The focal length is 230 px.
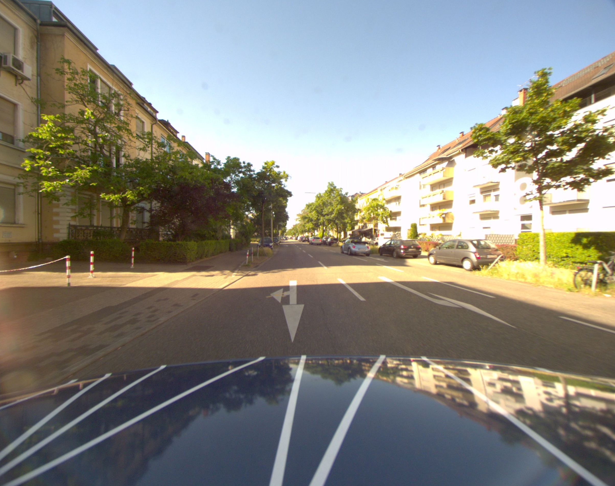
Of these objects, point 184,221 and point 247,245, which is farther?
point 247,245

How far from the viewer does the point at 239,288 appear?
318 inches

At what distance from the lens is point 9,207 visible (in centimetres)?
1052

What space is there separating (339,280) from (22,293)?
969cm

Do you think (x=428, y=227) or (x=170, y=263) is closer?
(x=170, y=263)

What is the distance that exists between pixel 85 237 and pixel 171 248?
468 centimetres

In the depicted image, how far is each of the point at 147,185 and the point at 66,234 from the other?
5806mm

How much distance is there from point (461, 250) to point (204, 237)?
16.5 metres

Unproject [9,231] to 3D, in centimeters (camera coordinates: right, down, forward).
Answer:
(-1357, -51, 1042)

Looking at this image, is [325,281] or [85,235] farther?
[85,235]

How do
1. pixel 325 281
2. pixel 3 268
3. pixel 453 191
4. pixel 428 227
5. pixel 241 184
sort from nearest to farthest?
pixel 325 281 → pixel 3 268 → pixel 241 184 → pixel 453 191 → pixel 428 227

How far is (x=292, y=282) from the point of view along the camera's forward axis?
8.70m

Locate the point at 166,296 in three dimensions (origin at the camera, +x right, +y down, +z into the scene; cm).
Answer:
(-410, 155, 673)

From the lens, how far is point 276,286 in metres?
8.14

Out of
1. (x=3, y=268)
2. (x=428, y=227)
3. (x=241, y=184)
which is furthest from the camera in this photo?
(x=428, y=227)

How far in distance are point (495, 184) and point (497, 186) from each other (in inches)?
18.5

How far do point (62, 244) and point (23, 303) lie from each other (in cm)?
748

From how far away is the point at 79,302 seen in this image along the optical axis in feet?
19.5

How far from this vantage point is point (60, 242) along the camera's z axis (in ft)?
38.8

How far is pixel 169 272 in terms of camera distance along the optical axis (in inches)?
414

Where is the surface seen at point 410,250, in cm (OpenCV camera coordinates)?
(726, 50, 1676)

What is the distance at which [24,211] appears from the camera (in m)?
11.0

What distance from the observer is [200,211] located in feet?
43.2
